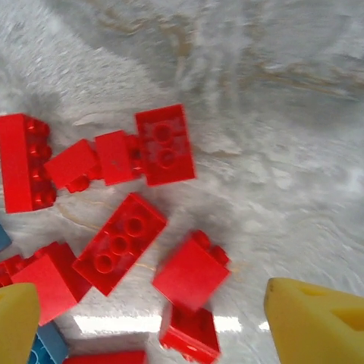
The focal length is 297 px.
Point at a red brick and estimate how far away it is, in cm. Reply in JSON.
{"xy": [192, 271], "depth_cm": 17.8}
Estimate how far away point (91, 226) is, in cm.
21.7
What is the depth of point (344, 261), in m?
0.197
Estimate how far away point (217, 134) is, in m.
0.205
